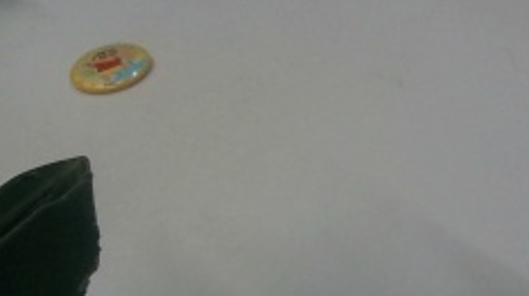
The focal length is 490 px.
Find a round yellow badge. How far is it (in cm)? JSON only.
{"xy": [114, 66], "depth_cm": 26.8}
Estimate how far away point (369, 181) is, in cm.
19.6
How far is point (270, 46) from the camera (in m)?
0.282
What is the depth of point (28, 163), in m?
0.222
